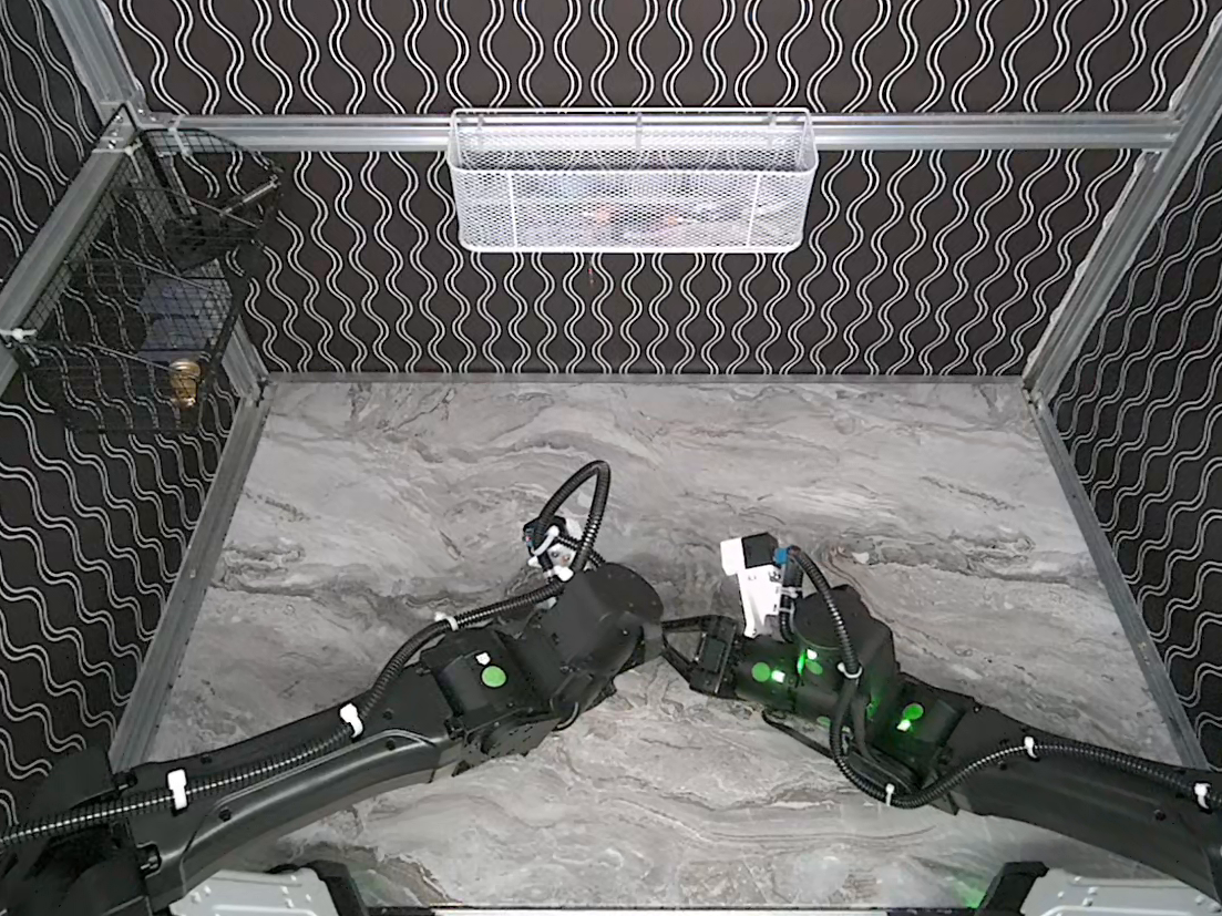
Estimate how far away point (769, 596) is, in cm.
72.1
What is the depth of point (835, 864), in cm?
81.4
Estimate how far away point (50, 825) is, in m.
0.402
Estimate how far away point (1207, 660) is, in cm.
91.9
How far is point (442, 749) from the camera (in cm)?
50.2
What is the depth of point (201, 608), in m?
0.996
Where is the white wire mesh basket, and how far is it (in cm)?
(701, 189), 96.2 cm
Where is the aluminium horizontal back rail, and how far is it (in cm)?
(154, 132), 92.6 cm
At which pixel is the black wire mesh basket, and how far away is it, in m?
(130, 326), 0.948 m
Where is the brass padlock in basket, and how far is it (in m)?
(184, 372), 0.820 m
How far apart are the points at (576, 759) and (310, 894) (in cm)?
31.4
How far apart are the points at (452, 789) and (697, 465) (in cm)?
51.5
